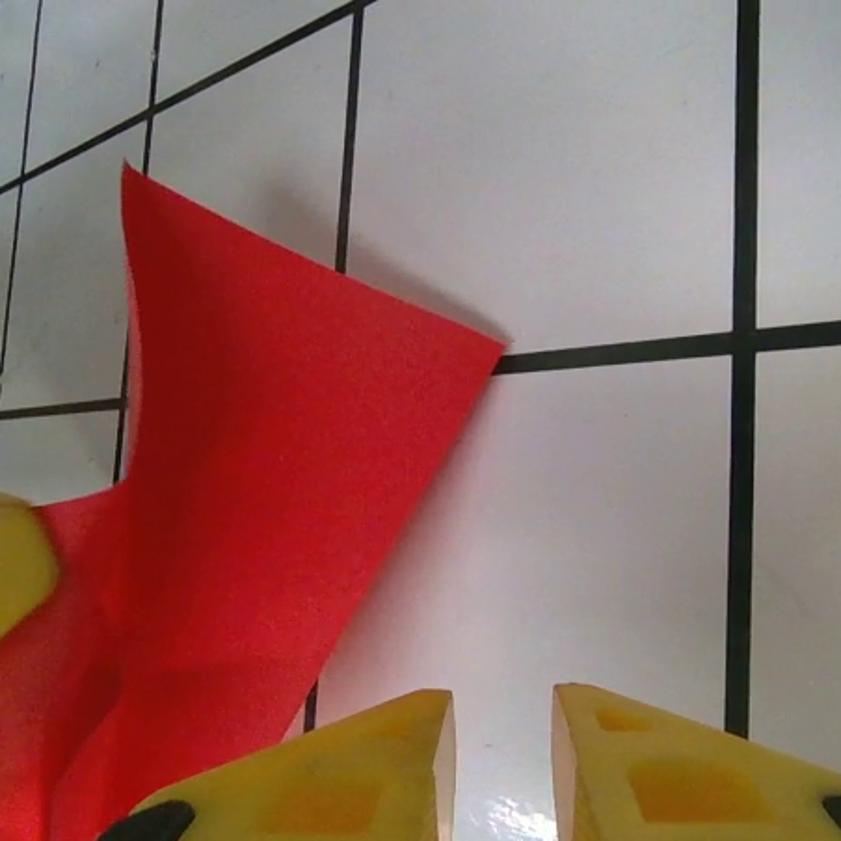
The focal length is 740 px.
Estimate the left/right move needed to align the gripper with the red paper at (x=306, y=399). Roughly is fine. left by 4cm
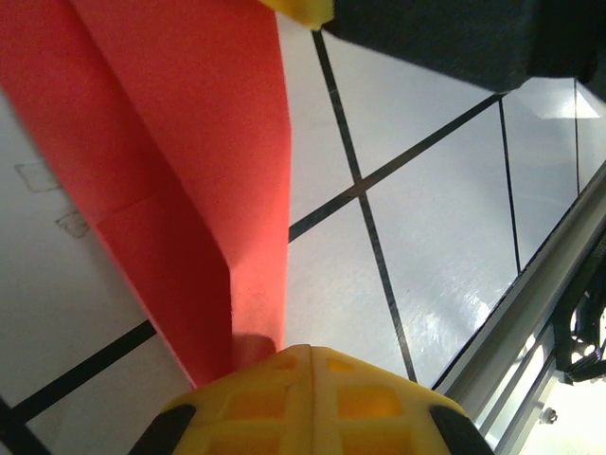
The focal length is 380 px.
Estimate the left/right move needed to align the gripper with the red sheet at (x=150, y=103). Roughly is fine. left by 3cm
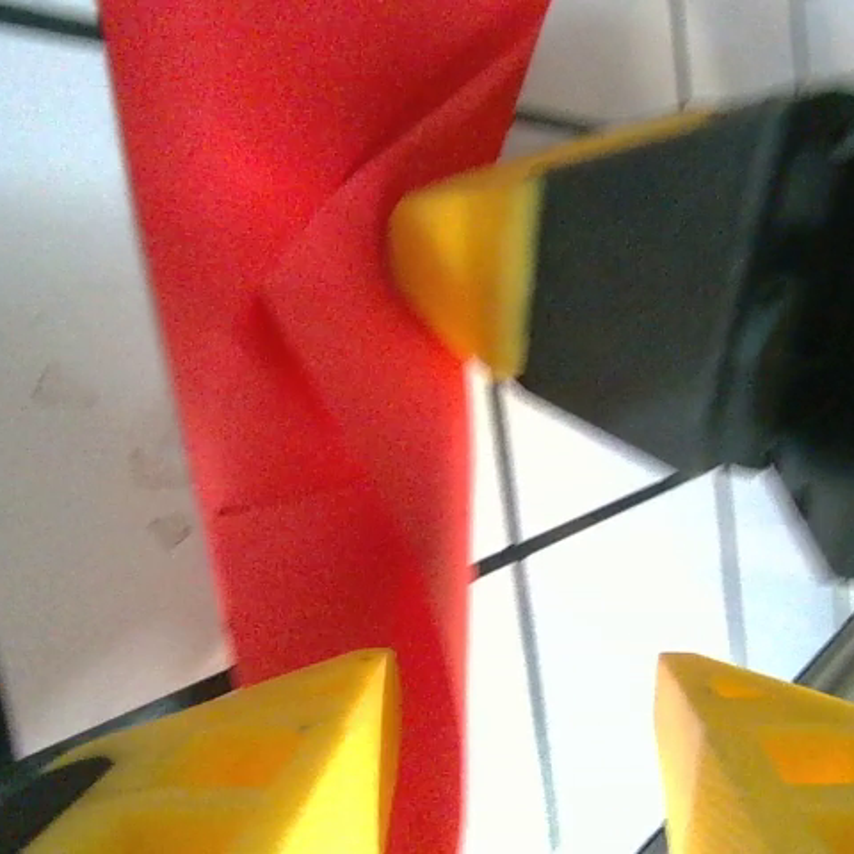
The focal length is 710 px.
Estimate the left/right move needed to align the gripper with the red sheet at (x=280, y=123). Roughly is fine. left by 4cm
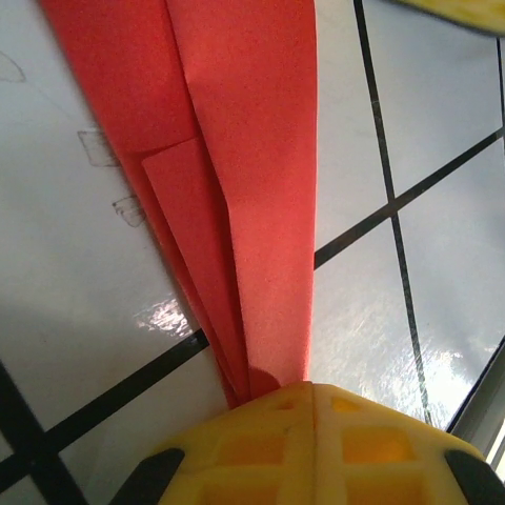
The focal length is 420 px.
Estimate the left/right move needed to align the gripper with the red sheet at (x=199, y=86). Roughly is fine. left by 2cm
